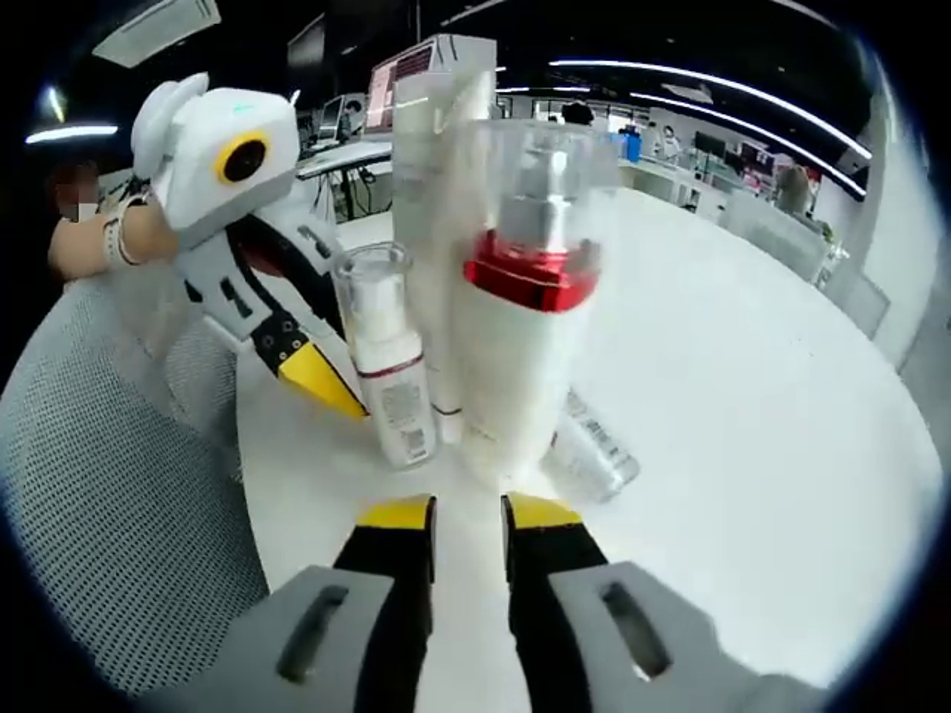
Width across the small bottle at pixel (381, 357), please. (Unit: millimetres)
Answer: 28
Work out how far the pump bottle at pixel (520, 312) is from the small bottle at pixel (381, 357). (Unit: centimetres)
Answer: 5.7
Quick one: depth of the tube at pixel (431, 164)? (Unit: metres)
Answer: 0.089
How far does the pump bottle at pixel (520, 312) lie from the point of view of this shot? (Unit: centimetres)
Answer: 8.5
